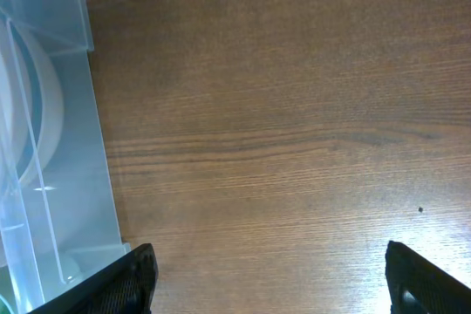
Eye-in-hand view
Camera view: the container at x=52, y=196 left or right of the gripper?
Left for the container at x=52, y=196.
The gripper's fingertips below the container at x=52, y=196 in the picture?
Yes.
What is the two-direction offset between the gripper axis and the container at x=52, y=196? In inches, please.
Move the gripper 9.0 in to the left and 3.7 in down.
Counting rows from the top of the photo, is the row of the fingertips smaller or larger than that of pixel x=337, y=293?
The row number is smaller for the fingertips.
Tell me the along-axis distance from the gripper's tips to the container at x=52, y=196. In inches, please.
7.2 in from the fingertips.
